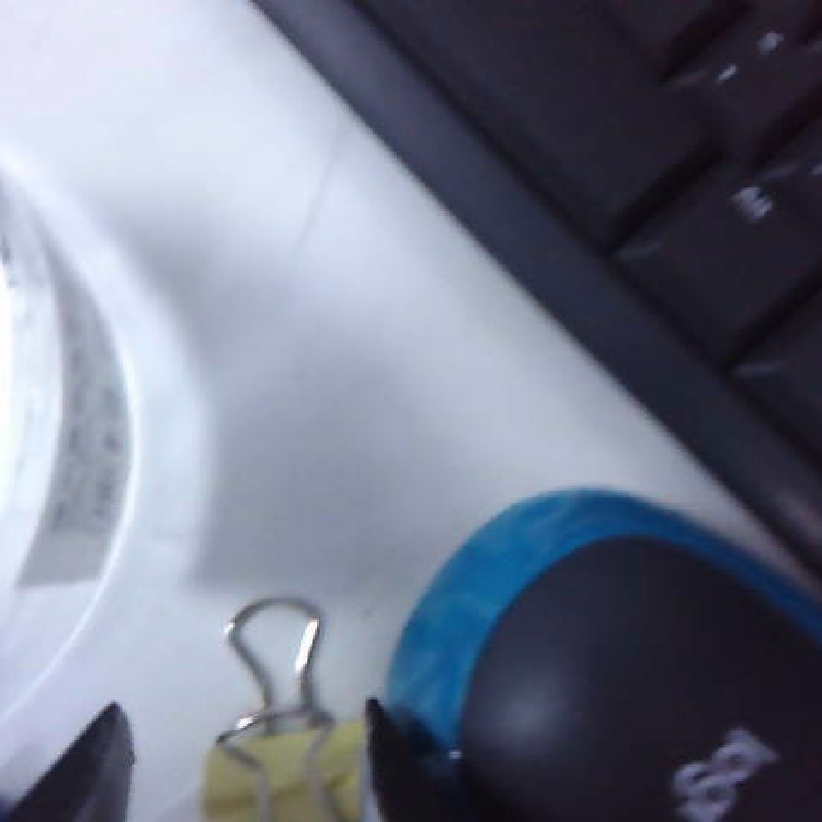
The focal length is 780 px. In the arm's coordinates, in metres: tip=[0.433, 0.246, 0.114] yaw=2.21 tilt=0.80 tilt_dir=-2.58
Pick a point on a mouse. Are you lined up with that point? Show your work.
Mouse: at (601, 663)
Where the gripper would land if it went straight down: (255, 690)
Gap right in the image ≈ 0.040 m
Gap up in the image ≈ 0.007 m
Image right, in the arm's axes = (cos(yaw), sin(yaw)) = (cos(2.21), sin(2.21)) = (-0.597, 0.803)
Image up, in the arm's axes = (-sin(yaw), cos(yaw)) = (-0.803, -0.597)
Move = gap right × image right + gap up × image up = 0.040 × (-0.597, 0.803) + 0.007 × (-0.803, -0.597) = (-0.030, 0.028) m
New position = tip + move = (0.433, 0.246) + (-0.030, 0.028) = (0.403, 0.274) m
Distance to move = √((-0.030)² + 0.028²) = 0.041 m
Lined up (within 0.02 m)? 0.041 ≥ 0.02, so no
